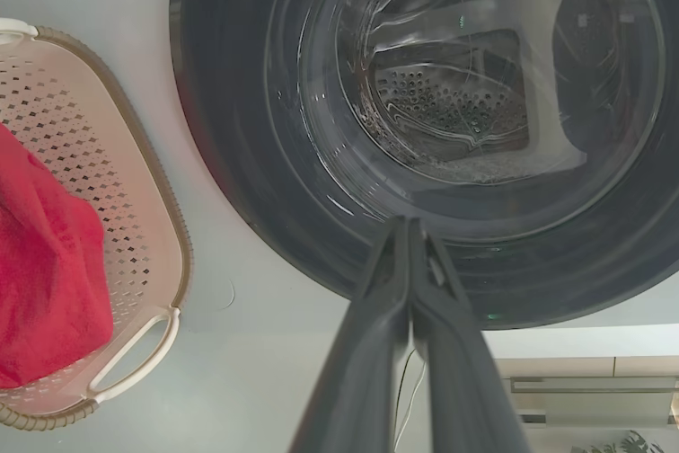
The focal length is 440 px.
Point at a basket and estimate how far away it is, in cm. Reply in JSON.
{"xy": [15, 66], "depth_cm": 33.1}
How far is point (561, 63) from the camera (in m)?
0.362
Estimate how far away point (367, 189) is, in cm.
42.7
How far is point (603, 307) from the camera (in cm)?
39.5
